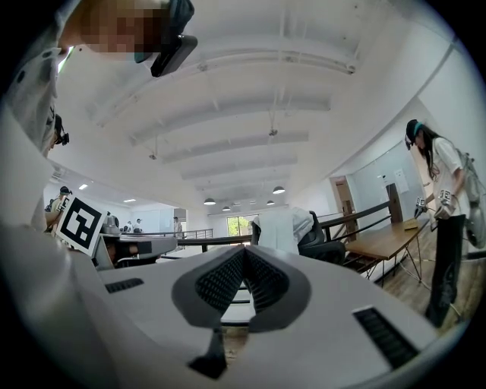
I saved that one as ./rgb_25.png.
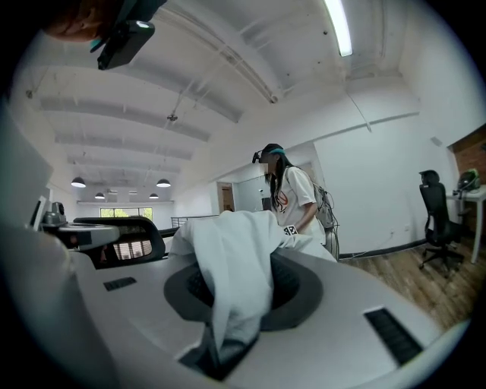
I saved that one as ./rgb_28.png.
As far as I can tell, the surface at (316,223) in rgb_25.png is 0.47 m from the camera.
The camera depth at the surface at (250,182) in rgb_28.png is 5.29 m.
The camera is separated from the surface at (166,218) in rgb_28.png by 6.17 m.
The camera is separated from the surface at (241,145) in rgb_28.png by 3.04 m.
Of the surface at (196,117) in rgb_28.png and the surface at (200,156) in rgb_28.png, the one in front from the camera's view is the surface at (196,117) in rgb_28.png.
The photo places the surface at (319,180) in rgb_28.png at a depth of 3.31 m.
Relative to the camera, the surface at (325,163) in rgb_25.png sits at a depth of 3.27 m.
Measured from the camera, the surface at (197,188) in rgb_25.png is 6.28 m away.
